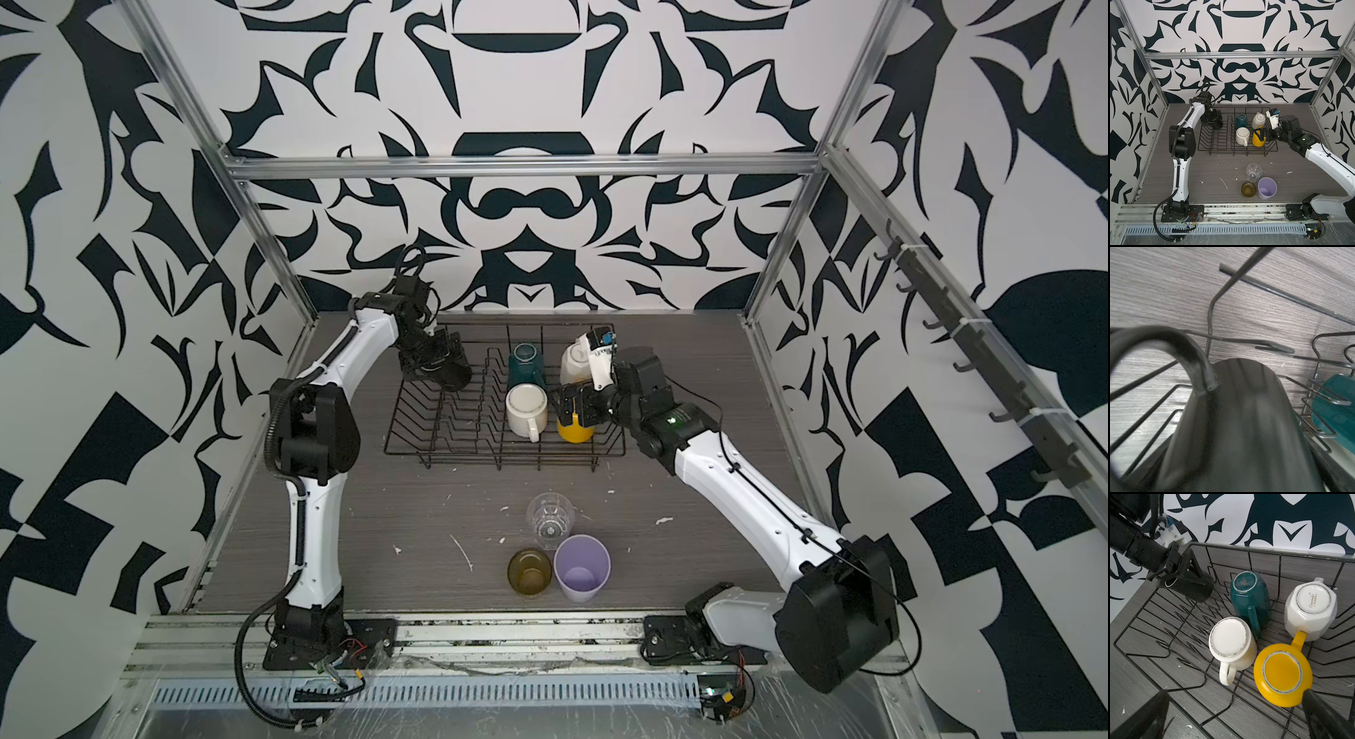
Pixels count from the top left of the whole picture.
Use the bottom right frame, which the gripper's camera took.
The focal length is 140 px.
Please say whether the tilted black mug seen at <1195, 589> lies to the right of the robot's hand.

no

How far away from the viewer does the tilted black mug seen at <1195, 589> sit in metres? Just the number.

0.348

